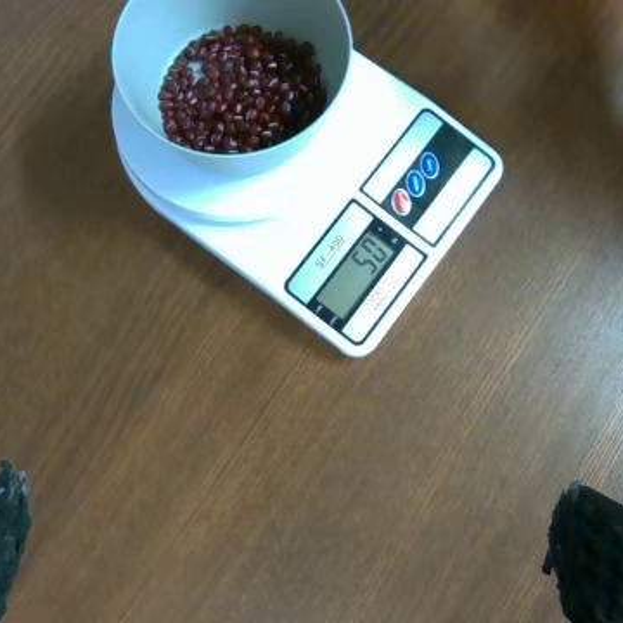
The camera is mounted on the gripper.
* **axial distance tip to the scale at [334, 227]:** 24.3 cm
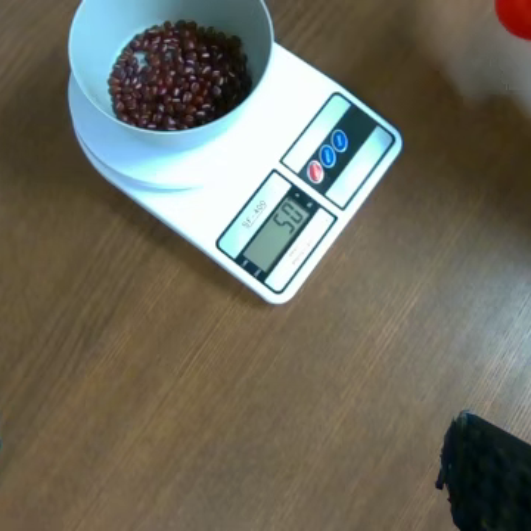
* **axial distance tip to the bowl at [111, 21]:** 27.3 cm
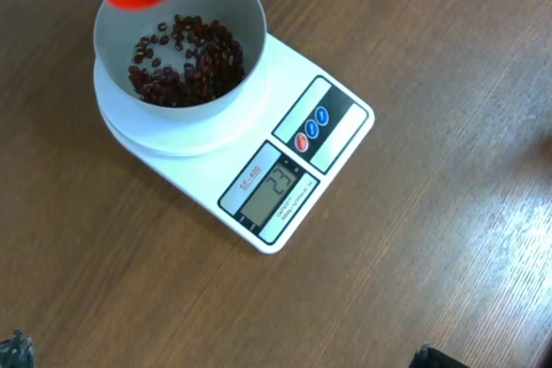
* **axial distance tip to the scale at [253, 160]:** 24.2 cm
